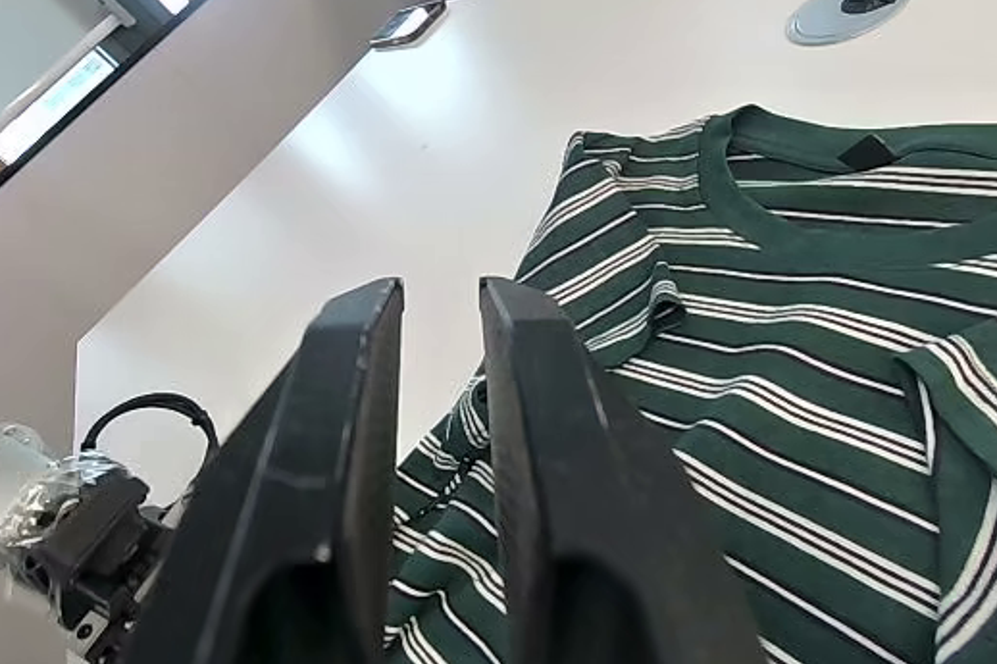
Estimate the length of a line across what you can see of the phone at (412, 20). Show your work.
Actual size ≈ 9.0 cm
Edges: (385, 48), (431, 2)
Size in the image = √((431 - 385)² + (48 - 2)²) = 65 px
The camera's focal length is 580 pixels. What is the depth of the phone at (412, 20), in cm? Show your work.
Distance = focal length · actual size / size in the image = 580 · 9.0 / 65 = 80.3 cm
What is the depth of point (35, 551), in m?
0.23
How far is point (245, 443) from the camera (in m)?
0.07
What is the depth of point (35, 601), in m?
0.27
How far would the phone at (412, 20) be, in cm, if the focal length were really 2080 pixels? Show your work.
Distance = focal length · actual size / size in the image = 2080 · 9.0 / 65 = 288.0 cm
